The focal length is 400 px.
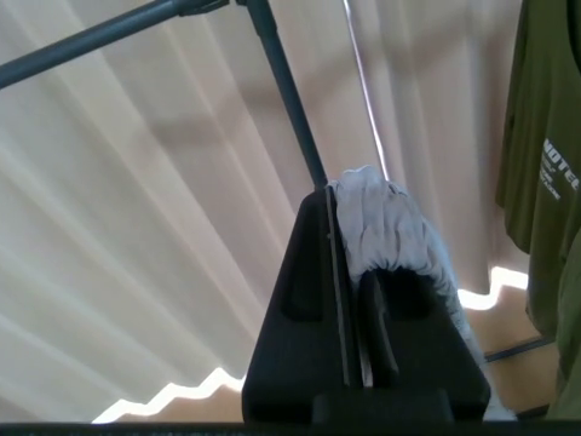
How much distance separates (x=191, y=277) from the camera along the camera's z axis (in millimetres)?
870

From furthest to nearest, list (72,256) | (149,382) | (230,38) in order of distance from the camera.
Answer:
(149,382)
(72,256)
(230,38)

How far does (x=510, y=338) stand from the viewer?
1053 mm

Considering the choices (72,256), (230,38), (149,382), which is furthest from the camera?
(149,382)

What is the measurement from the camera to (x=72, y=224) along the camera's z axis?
2.397 feet

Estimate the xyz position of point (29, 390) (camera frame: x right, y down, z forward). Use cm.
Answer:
(-68.1, 45.3, 106.5)

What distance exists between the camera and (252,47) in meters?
0.588

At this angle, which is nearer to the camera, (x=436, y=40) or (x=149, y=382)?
(x=436, y=40)

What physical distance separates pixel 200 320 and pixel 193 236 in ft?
0.946

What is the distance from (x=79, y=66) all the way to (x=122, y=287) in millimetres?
469

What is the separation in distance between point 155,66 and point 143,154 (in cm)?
15.1

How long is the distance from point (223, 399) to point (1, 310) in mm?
663

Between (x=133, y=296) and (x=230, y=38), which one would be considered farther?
(x=133, y=296)

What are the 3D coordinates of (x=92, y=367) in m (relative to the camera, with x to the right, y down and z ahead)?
(-0.509, 0.387, 1.043)

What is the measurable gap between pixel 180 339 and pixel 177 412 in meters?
0.393

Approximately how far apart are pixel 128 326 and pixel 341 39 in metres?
0.786

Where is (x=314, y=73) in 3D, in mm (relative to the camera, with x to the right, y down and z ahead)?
(38, -227, 614)

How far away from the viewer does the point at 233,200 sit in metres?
0.744

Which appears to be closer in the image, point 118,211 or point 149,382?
point 118,211

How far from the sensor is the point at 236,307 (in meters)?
0.956

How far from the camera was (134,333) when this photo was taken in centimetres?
97.2

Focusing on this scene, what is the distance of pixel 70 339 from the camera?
37.42 inches

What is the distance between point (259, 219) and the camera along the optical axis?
786mm
